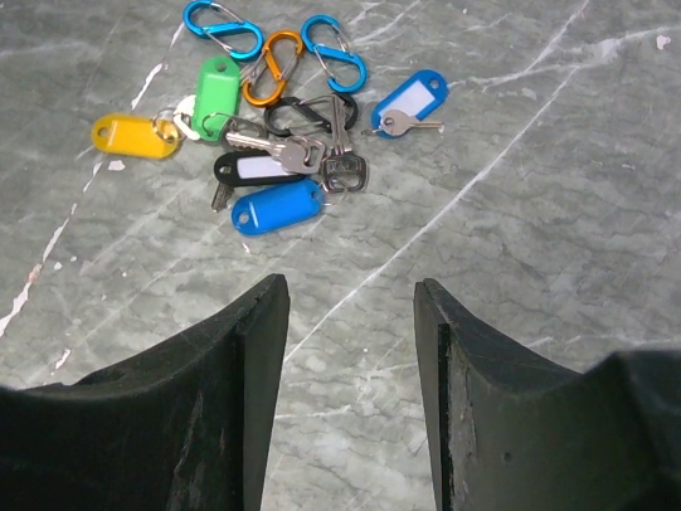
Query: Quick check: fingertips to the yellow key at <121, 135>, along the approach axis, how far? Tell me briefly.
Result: About 12.6cm, forward only.
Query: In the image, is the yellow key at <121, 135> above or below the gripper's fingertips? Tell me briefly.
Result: In the image, the yellow key at <121, 135> is above the gripper's fingertips.
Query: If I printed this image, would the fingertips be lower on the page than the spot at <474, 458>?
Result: No.
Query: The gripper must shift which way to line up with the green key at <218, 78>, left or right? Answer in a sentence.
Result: That's left.
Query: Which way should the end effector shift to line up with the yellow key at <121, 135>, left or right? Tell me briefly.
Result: Left, that's it.
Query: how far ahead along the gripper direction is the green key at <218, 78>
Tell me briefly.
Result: About 15.4cm along the axis.
